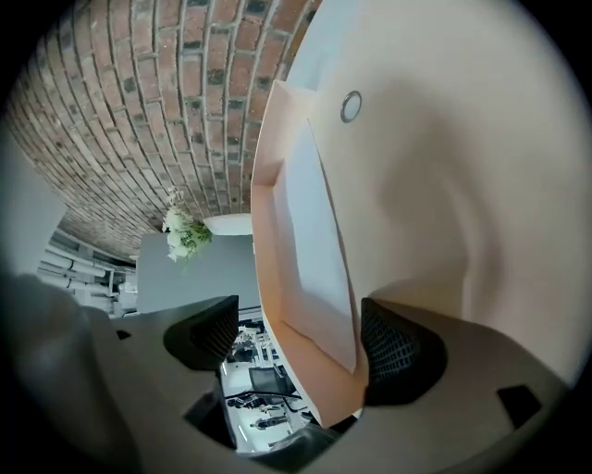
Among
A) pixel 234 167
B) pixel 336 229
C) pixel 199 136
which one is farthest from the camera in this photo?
pixel 234 167

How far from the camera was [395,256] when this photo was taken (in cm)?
7.5

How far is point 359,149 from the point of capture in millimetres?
92

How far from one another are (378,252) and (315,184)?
0.104m

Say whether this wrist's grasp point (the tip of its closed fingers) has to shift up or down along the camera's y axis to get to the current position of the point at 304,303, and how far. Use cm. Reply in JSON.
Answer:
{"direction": "down", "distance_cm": 4.6}

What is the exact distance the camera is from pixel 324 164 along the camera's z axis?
13.8cm

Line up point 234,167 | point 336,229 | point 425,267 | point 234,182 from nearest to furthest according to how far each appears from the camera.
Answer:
point 425,267
point 336,229
point 234,167
point 234,182

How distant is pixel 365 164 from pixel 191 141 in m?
0.518

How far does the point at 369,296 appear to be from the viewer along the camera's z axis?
94mm

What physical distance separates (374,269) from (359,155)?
0.085 meters

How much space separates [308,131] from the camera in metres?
0.161

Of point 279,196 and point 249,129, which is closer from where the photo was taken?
point 279,196

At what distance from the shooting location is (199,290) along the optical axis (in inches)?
26.38

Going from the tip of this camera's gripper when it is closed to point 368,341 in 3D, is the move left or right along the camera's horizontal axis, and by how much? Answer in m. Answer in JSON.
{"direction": "right", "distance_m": 0.049}

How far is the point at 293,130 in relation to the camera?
0.588 feet

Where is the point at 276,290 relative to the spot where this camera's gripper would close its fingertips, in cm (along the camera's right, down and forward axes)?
(-3.1, 4.7, 13.0)

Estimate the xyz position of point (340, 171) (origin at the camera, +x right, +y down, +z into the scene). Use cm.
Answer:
(3.9, -5.5, 11.5)

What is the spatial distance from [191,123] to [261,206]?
356 millimetres

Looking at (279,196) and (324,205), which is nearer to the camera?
(324,205)

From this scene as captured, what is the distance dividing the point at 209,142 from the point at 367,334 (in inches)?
22.17

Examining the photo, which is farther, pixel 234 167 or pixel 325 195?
pixel 234 167

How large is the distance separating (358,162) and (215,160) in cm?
53.2

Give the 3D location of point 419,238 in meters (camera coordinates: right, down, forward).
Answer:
(0.064, 0.002, 0.060)

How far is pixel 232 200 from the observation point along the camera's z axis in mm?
690

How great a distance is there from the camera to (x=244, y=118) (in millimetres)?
323

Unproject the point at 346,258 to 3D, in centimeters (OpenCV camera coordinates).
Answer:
(4.3, 2.2, 11.8)

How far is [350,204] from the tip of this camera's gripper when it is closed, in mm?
92
